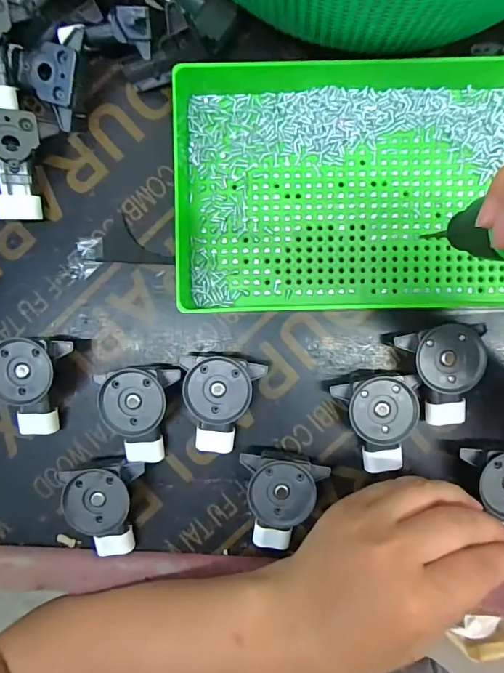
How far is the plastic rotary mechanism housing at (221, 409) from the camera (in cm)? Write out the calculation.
Edges: (222, 355), (222, 453)
Actual span ≈ 6.6 cm
Span in the image = 453 − 355 = 98 px
Focal length ≈ 400 px
Depth = focal length × actual span / span in the image = 400 × 6.6 / 98 = 26.9 cm
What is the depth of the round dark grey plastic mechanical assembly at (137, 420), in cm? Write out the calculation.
Edges: (137, 367), (137, 463)
Actual span ≈ 6.4 cm
Span in the image = 463 − 367 = 96 px
Depth = focal length × actual span / span in the image = 400 × 6.4 / 96 = 26.7 cm
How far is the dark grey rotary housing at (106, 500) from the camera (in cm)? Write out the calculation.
Edges: (102, 458), (101, 557)
Actual span ≈ 6.7 cm
Span in the image = √((102 − 101)² + (557 − 458)²) = 99 px
Depth = focal length × actual span / span in the image = 400 × 6.7 / 99 = 27.1 cm
